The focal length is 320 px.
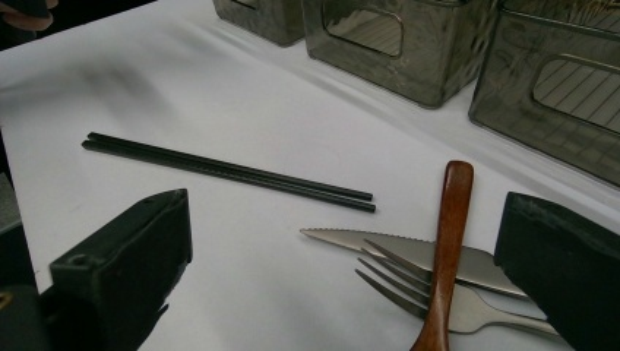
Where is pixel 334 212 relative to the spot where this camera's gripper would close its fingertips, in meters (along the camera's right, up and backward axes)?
(0.005, -0.015, -0.073)

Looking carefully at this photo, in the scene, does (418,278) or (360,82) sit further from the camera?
(360,82)

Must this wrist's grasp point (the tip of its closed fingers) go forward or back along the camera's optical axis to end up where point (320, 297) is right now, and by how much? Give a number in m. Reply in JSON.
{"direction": "forward", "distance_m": 0.041}

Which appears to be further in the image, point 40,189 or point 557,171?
point 40,189

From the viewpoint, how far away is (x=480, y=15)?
20.7 centimetres

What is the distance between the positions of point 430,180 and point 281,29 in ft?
0.746

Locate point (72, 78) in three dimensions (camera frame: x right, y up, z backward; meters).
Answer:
(-0.265, 0.108, -0.353)

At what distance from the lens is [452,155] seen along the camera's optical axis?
0.202 m

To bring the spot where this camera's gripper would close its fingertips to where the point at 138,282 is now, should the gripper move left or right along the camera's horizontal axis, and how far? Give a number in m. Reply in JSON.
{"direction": "left", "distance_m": 0.043}

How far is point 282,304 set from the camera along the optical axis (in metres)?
0.154

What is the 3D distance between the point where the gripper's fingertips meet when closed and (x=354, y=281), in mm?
65

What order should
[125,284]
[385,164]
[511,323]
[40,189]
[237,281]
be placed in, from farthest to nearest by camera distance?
1. [40,189]
2. [385,164]
3. [237,281]
4. [511,323]
5. [125,284]

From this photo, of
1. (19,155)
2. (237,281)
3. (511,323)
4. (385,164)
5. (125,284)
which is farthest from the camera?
(19,155)

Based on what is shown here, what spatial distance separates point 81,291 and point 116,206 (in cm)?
18.5

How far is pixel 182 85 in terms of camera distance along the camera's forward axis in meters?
0.311

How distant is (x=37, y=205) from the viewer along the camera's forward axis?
0.735ft

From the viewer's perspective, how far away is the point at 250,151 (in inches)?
9.15

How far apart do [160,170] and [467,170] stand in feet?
0.676

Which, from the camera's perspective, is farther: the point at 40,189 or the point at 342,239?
the point at 40,189

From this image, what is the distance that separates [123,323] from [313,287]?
4.27 inches

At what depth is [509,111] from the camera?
0.198 metres

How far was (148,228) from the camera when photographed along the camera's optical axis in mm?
67

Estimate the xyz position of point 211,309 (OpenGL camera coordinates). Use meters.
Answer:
(-0.049, -0.067, -0.157)

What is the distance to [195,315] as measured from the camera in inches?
6.16

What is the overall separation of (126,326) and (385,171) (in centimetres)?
16.6

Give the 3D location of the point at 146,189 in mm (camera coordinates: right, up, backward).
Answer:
(-114, -10, -221)

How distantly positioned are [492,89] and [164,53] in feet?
1.120
